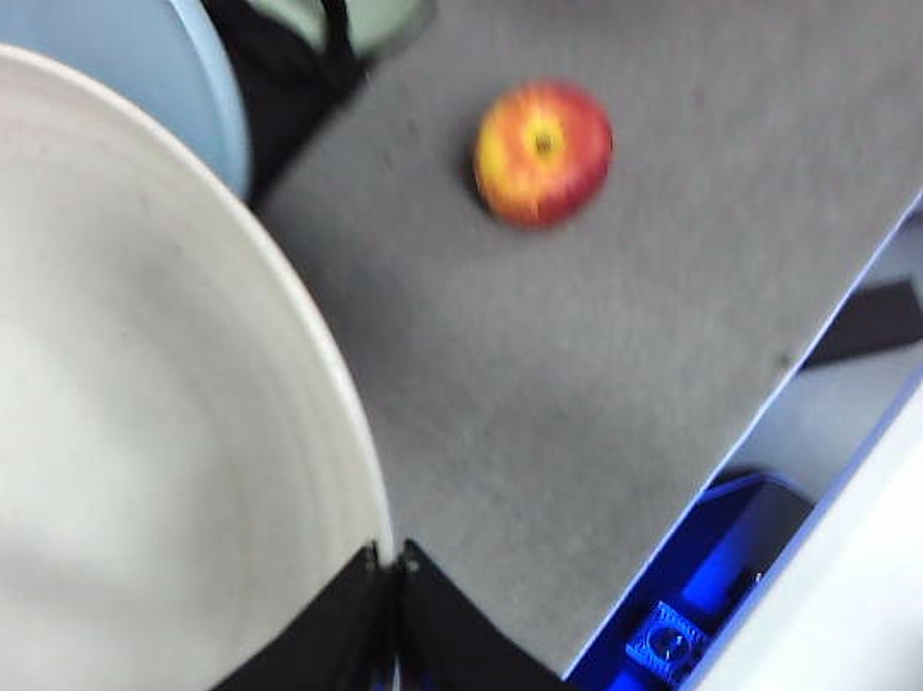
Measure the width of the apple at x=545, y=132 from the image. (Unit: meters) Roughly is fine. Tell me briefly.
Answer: Around 0.07 metres, I'd say.
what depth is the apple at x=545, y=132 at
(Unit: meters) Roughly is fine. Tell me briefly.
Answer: I'd say 0.40 metres.
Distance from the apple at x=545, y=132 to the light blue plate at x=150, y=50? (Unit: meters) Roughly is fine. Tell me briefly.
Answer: Somewhere around 0.20 metres.
